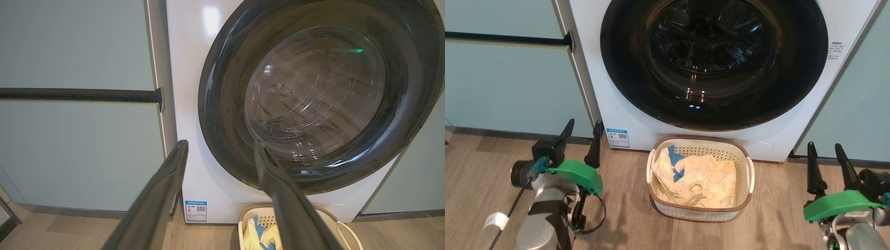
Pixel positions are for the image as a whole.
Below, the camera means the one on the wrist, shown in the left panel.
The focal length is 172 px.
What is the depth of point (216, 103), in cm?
34.2
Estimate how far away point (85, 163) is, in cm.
45.3
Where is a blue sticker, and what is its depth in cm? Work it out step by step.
Pixel: (196, 210)
Edge pixels: (185, 211), (206, 211)
Span in pixels = 206 − 185 = 21 px
Actual span ≈ 6.9 cm
Depth = focal length × actual span ÷ span in pixels = 172 × 6.9 ÷ 21 = 56.5 cm
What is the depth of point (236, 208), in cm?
54.3
